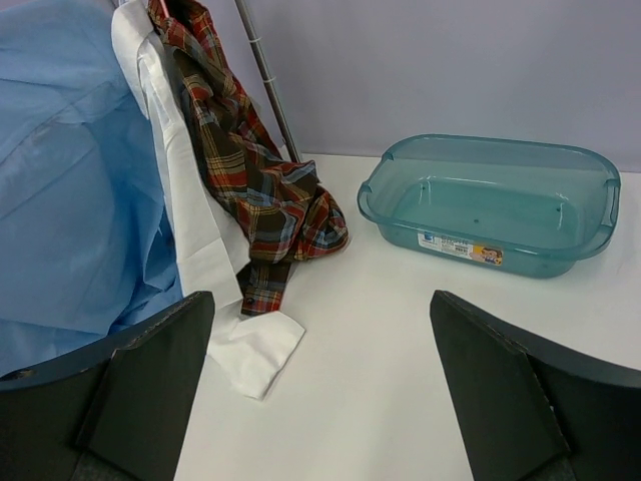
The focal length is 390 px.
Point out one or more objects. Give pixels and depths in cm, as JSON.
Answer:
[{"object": "plaid shirt", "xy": [270, 190], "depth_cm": 57.9}, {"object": "white shirt", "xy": [185, 200], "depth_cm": 50.1}, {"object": "teal container", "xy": [491, 150], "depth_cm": 70.2}]

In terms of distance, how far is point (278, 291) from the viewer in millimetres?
635

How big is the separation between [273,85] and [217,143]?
21.9cm

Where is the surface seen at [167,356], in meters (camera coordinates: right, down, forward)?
(-0.042, 0.030, 0.104)

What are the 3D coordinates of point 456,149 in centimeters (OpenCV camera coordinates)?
(24.7, -17.8, 73.3)

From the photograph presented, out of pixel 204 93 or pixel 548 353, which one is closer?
pixel 548 353

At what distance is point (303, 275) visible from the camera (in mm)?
677

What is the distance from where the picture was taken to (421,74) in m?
0.72

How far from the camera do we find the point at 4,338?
502 millimetres

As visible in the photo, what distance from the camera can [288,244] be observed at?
24.66 inches

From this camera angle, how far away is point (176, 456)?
0.365 feet

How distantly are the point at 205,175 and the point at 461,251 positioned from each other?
38.3 centimetres

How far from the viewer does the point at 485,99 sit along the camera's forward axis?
708mm

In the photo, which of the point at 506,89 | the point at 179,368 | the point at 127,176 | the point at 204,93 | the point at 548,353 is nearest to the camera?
the point at 548,353

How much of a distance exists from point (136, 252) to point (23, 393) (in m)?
0.66

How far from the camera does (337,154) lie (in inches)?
37.05

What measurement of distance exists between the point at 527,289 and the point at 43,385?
604mm

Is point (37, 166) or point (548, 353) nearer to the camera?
point (548, 353)
